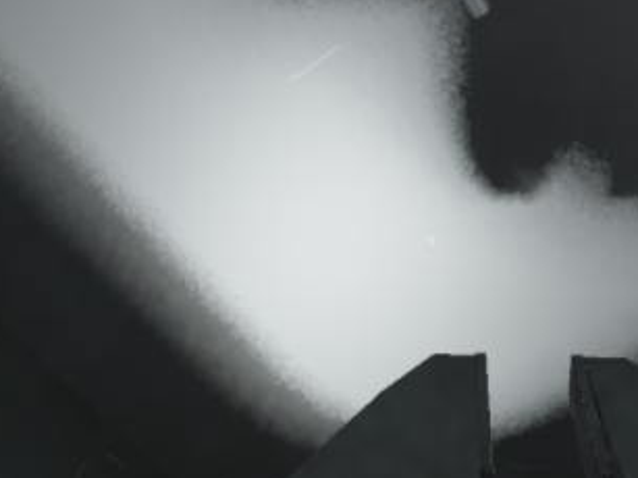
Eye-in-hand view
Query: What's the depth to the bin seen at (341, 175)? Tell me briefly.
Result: I'd say 11.4 cm.
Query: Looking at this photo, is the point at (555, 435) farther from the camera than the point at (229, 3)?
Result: yes
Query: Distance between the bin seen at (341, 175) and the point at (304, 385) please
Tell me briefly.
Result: About 4.2 cm apart.
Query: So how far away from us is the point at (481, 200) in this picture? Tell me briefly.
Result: Close to 11.1 cm.
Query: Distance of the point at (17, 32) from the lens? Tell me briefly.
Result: That's 11.3 cm.
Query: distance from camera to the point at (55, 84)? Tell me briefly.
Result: 11.6 cm.
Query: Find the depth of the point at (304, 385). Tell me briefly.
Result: The point at (304, 385) sits about 13.5 cm away.
